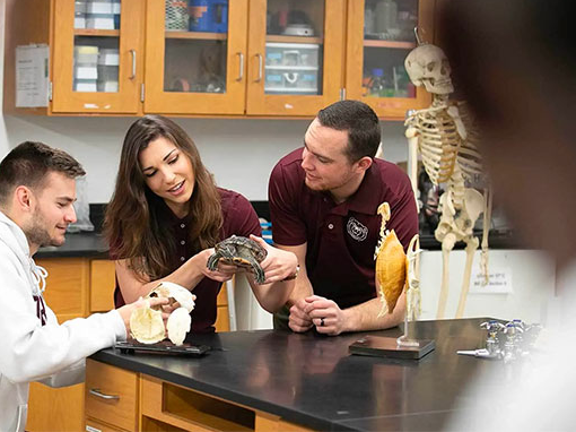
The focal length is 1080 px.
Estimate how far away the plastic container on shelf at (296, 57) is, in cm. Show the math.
Edge pixels: (264, 55), (321, 56)
Actual size ~ 27.3 cm
Size in the image = sqrt((321 - 264)**2 + (56 - 55)**2) = 57 px
Depth = focal length * actual size / size in the image = 1080 * 27.3 / 57 = 517.3 cm
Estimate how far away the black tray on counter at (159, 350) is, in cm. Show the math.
Edge pixels: (113, 345), (207, 350)
Actual size ~ 23.7 cm
Size in the image = sqrt((207 - 113)**2 + (350 - 345)**2) = 94 px
Depth = focal length * actual size / size in the image = 1080 * 23.7 / 94 = 272.3 cm
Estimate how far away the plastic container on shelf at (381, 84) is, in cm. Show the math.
Edge pixels: (382, 67), (382, 97)
Actual size ~ 14.5 cm
Size in the image = 97 - 67 = 30 px
Depth = focal length * actual size / size in the image = 1080 * 14.5 / 30 = 522.0 cm
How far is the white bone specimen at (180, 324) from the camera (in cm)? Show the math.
Edge pixels: (178, 307), (178, 346)
Actual size ~ 9.8 cm
Size in the image = 346 - 307 = 39 px
Depth = focal length * actual size / size in the image = 1080 * 9.8 / 39 = 271.4 cm
